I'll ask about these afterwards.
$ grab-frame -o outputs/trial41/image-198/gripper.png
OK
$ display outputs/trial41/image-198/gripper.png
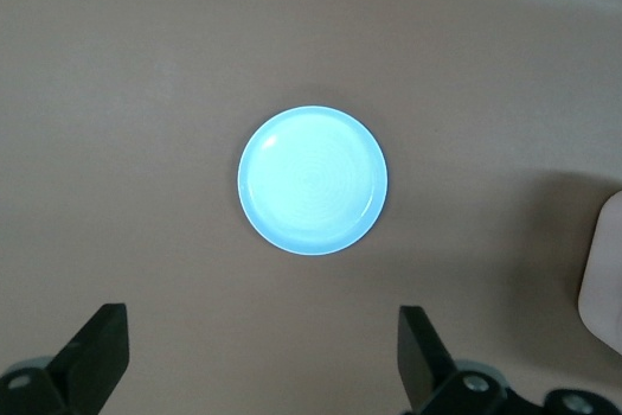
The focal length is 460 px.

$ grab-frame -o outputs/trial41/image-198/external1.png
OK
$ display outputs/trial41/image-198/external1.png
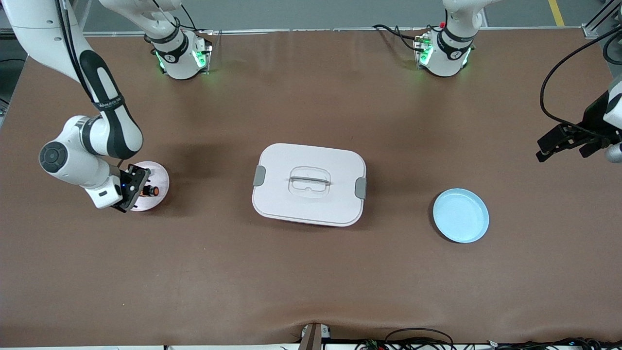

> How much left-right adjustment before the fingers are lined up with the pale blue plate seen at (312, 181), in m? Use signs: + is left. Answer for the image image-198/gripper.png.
-0.035
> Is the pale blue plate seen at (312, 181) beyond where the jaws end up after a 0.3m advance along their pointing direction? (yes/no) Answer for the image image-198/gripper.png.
yes
